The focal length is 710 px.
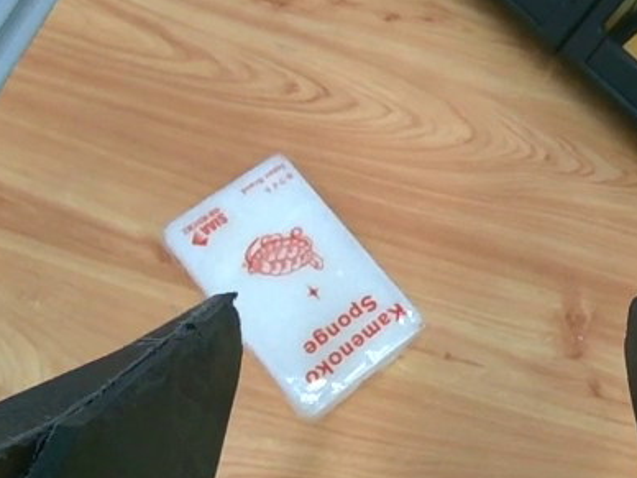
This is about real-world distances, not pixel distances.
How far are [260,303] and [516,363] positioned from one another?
12.9 cm

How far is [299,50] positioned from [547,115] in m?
0.147

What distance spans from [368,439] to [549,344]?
0.102 metres

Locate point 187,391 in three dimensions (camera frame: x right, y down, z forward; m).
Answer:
(-0.021, 0.025, 0.121)

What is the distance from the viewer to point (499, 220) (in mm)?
371

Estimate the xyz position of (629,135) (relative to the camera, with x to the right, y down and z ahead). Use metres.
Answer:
(0.181, -0.061, 0.390)

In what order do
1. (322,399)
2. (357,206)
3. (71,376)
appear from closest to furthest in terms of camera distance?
(71,376) → (322,399) → (357,206)

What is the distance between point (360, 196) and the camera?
37.6cm

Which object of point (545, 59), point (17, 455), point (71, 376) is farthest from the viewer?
point (545, 59)

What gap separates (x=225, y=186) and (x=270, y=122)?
0.197ft

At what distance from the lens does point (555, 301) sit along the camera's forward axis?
13.97 inches

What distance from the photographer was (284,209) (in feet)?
1.118

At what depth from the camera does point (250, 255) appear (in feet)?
1.093

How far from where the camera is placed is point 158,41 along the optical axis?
16.06 inches

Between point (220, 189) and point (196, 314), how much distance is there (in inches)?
8.60

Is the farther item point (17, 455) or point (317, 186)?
point (317, 186)

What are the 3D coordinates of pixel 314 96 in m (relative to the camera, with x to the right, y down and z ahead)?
(-0.001, -0.079, 0.397)

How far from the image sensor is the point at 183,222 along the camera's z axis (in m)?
0.341

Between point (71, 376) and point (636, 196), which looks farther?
point (636, 196)

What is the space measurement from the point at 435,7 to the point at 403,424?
24.5 centimetres

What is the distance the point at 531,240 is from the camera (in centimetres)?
36.7

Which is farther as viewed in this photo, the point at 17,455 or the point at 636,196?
the point at 636,196

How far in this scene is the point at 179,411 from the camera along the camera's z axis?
0.386ft
